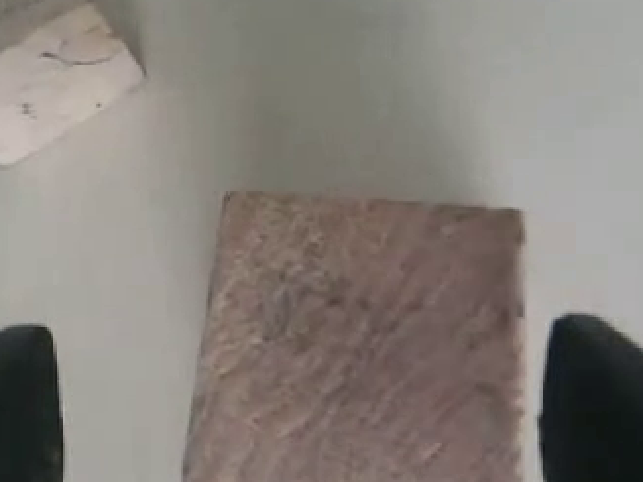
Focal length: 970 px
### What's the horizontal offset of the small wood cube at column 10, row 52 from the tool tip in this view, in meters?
Left by 0.059 meters.

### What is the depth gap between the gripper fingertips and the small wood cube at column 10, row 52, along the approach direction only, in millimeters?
~96 millimeters.

